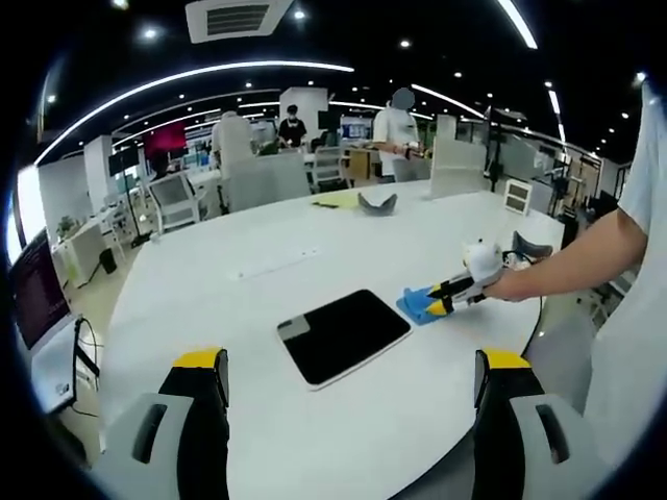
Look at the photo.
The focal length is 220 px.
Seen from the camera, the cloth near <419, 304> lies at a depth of 452 millimetres.
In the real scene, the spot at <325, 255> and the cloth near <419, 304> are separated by 321 millimetres, point to point.
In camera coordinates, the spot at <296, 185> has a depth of 1220 millimetres.
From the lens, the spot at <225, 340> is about 378 millimetres away.
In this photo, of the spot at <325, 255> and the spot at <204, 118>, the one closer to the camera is the spot at <325, 255>.
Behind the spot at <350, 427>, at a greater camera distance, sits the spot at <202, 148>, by 4493 millimetres.
